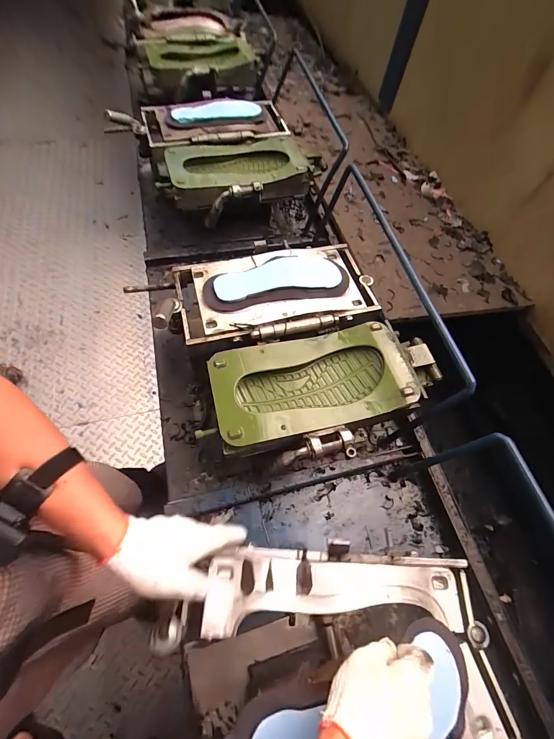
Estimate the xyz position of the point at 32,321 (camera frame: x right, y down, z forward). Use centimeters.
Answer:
(-109.9, -21.4, 151.4)

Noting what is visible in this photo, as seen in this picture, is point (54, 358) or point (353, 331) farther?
point (54, 358)

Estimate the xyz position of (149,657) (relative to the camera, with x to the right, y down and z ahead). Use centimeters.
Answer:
(-39.3, 88.8, 104.0)

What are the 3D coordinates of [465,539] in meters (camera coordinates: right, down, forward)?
(0.353, 0.319, 0.634)

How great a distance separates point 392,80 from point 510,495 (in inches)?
70.88

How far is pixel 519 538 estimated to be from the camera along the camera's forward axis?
4.122 ft

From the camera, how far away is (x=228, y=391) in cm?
55.0

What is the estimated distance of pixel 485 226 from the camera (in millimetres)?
1147

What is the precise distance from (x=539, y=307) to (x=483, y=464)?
25.87 inches

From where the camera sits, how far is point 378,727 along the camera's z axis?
302mm

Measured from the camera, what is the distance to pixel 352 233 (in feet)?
3.382

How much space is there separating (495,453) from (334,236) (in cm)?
102.0

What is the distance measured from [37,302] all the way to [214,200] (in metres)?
1.254

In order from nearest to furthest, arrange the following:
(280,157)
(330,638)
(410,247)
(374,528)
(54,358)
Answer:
(330,638), (374,528), (280,157), (410,247), (54,358)

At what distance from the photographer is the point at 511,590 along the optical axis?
3.919 feet

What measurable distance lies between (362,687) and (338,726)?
0.142 feet

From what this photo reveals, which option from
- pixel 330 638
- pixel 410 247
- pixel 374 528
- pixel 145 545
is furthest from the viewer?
pixel 410 247

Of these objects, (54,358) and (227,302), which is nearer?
(227,302)

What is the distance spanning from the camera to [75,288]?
5.288 feet

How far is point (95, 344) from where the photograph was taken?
1495 millimetres

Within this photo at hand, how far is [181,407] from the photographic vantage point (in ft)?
2.290

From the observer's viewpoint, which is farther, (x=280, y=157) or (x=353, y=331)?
(x=280, y=157)

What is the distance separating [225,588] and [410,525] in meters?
0.376
